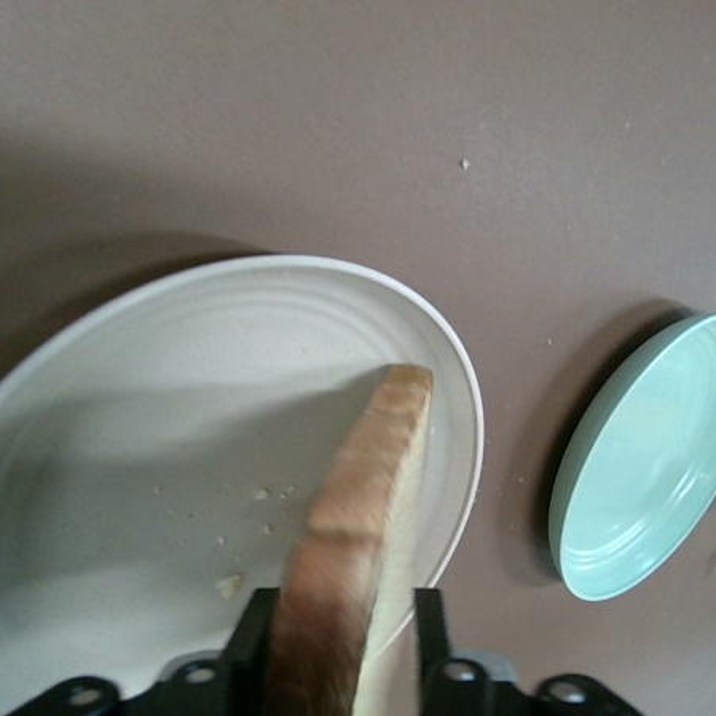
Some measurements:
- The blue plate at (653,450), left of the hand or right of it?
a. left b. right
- b
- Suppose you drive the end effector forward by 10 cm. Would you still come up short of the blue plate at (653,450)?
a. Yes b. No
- a
